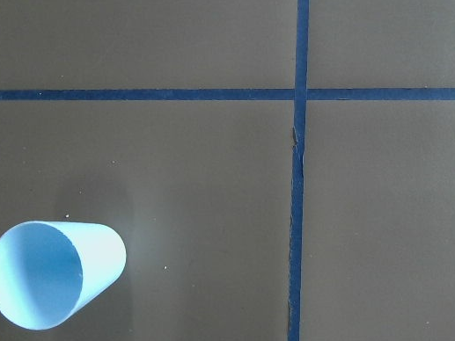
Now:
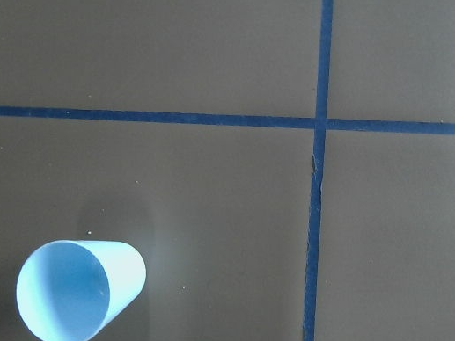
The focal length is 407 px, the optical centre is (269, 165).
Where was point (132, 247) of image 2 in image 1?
[111, 228]
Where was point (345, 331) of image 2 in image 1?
[332, 306]
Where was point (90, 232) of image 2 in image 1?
[67, 215]
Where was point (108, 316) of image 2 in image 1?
[83, 298]
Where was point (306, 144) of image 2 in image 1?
[286, 116]
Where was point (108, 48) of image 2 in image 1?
[79, 25]
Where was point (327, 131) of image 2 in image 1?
[308, 101]
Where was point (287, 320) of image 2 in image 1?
[272, 297]
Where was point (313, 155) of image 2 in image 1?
[294, 127]
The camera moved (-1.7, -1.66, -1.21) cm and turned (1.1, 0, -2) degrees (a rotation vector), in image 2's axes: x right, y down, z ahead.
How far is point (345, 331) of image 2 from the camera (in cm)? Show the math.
In image 1: (332, 306)
Lens distortion: small
Corrected for the turn = (332, 306) rotated by (-1.1, 0, 2) degrees = (327, 317)
Disparity in x = 327 - 345 = -18 px
Pixels from centre = 327 - 269 = 58 px
Depth = (focal length * move right - pixels from centre * move ahead) / disparity = (407 * (-1.7) - 58 * (-1.21)) / (-18) = (-691.9 - (-70.18)) / (-18) = -621.72 / (-18) = 34.5 cm
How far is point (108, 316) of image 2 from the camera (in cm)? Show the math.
In image 1: (83, 298)
Lens distortion: small
Corrected for the turn = (83, 298) rotated by (-1.1, 0, 2) degrees = (77, 300)
Disparity in x = 77 - 108 = -31 px
Pixels from centre = 77 - 269 = -192 px
Depth = (focal length * move right - pixels from centre * move ahead) / disparity = (407 * (-1.7) - (-192) * (-1.21)) / (-31) = (-691.9 - 232.32) / (-31) = -924.22 / (-31) = 29.8 cm
